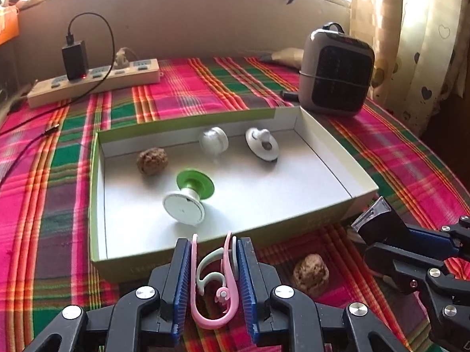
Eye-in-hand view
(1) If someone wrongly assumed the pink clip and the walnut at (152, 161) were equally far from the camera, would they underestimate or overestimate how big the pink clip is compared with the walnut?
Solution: Overestimate
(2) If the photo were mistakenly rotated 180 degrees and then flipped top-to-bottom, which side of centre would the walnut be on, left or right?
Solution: Right
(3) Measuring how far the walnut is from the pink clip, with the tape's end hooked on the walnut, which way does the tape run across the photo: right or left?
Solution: Right
